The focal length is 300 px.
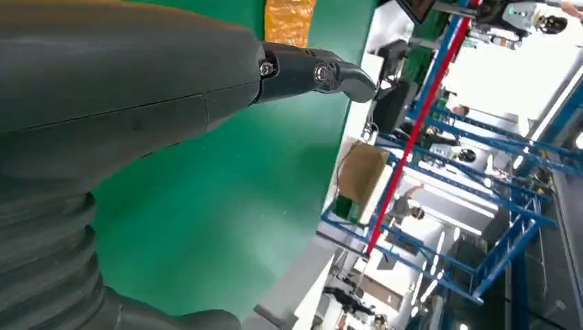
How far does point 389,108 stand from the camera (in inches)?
44.79

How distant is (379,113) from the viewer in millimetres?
1144

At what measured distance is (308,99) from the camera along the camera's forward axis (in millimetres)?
624
